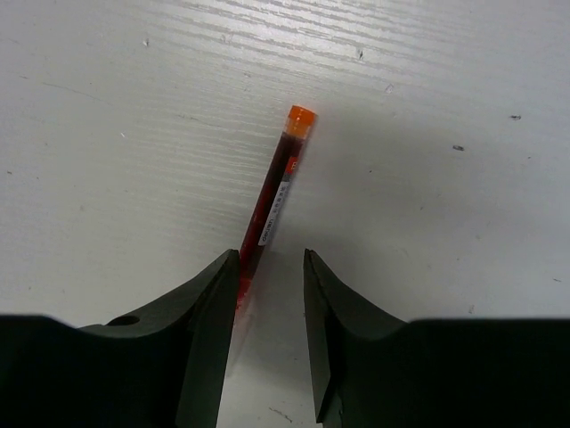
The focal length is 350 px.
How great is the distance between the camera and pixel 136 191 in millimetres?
155

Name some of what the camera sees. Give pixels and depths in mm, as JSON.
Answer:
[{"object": "thin red pen", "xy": [272, 191], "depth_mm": 145}]

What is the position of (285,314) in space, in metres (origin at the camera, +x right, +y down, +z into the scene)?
(0.000, 0.046, 0.168)

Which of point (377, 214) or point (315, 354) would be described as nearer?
point (315, 354)

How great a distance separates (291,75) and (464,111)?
6.6 cm

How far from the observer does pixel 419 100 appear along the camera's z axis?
12.9cm

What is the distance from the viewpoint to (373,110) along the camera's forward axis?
0.132 m

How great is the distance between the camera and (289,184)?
0.145 metres

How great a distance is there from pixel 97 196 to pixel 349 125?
0.116m

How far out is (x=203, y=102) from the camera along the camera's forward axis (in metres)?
0.138

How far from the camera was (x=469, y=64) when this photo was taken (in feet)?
0.405

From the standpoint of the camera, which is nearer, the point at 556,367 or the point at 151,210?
the point at 556,367

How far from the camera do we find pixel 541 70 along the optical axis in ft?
0.398

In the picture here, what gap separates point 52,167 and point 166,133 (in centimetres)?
5.8

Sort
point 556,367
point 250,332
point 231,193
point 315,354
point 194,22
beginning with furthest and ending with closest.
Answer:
point 250,332 → point 231,193 → point 194,22 → point 315,354 → point 556,367

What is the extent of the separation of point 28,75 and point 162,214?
7.8cm

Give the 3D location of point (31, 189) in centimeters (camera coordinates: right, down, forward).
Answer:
(-11.8, -1.4, 16.0)

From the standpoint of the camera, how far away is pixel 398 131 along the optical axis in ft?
0.439
